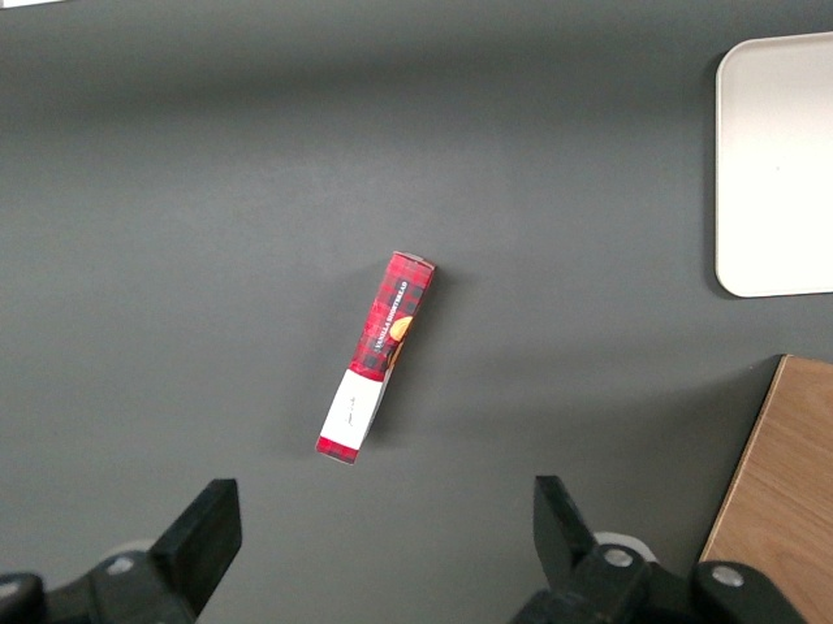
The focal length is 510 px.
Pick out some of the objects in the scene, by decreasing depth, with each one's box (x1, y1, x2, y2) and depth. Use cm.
white plastic tray: [716, 32, 833, 296]; 52.1 cm
red and white box: [316, 252, 435, 464]; 47.7 cm

